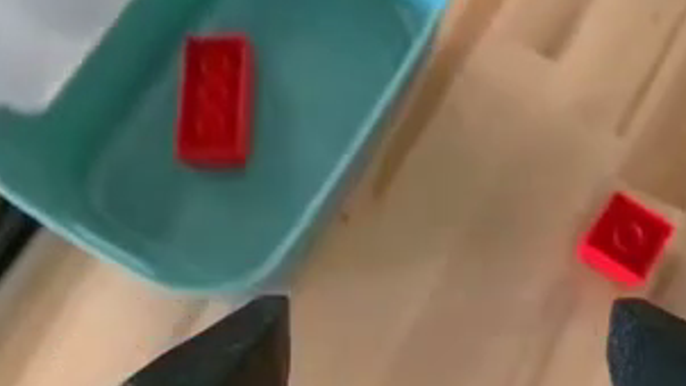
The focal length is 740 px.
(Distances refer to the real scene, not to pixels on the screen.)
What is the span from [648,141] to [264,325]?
12.28 inches

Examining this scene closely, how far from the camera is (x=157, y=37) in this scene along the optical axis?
14.98 inches

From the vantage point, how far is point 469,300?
0.340 meters

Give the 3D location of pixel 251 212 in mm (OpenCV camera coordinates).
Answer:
(-44, 10, 363)

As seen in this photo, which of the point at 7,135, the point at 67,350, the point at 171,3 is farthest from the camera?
the point at 171,3

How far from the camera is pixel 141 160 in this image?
0.377 metres

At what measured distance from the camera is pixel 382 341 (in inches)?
13.31

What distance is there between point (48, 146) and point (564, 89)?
0.824 ft

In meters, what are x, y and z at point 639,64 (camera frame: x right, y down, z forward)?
(0.154, -0.067, 0.373)

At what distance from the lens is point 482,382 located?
0.326 metres

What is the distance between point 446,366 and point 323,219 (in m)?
0.087

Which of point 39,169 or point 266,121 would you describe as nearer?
point 39,169

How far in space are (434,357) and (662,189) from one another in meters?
0.138

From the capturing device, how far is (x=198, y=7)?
0.395m

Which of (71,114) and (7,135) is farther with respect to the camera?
(71,114)

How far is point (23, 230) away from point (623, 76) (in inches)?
12.21

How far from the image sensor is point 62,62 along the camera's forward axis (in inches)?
53.79

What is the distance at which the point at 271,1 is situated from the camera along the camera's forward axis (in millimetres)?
401

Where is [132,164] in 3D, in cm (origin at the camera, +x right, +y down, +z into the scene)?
(-10.4, -1.4, 37.6)

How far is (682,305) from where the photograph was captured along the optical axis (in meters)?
0.328

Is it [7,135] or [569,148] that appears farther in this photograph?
[569,148]

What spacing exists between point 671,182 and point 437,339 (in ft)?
0.454

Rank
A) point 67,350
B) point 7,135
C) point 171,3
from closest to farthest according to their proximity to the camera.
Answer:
point 7,135
point 67,350
point 171,3
